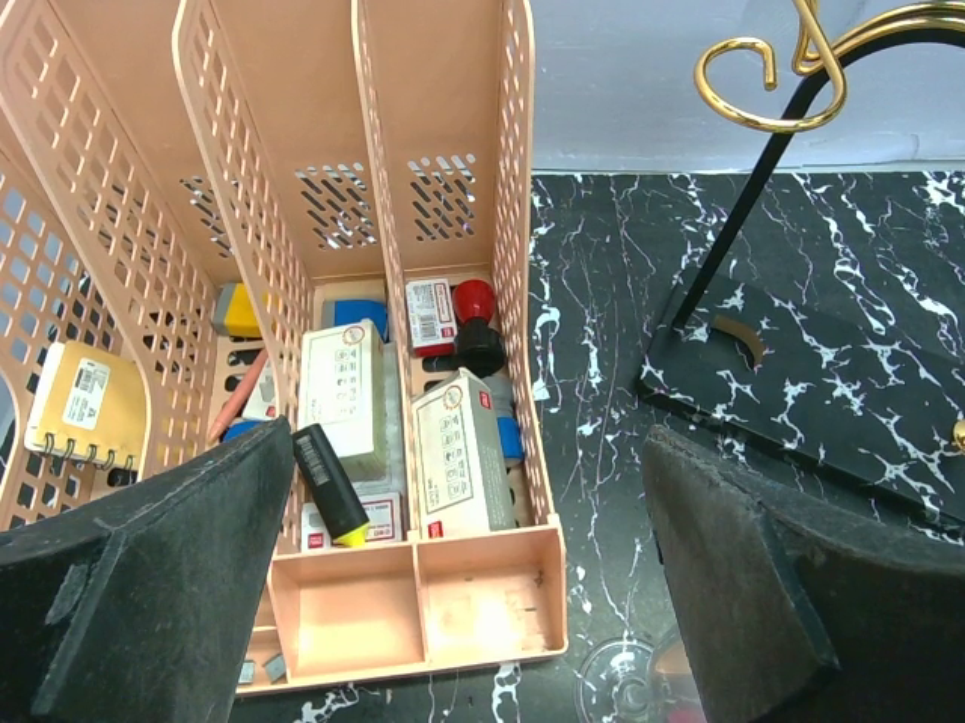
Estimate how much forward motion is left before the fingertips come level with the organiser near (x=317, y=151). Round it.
Approx. 0.29 m.
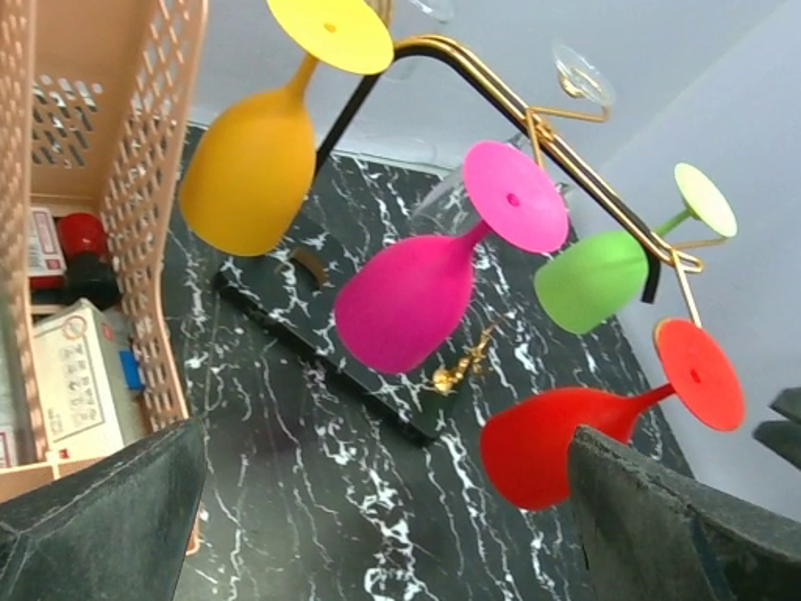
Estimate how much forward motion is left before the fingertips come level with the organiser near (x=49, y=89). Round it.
Approx. 0.33 m.
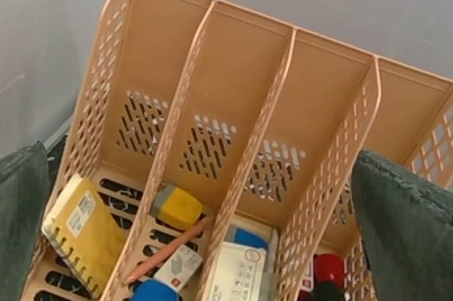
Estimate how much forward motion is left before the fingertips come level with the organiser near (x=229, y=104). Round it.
Approx. 0.26 m.
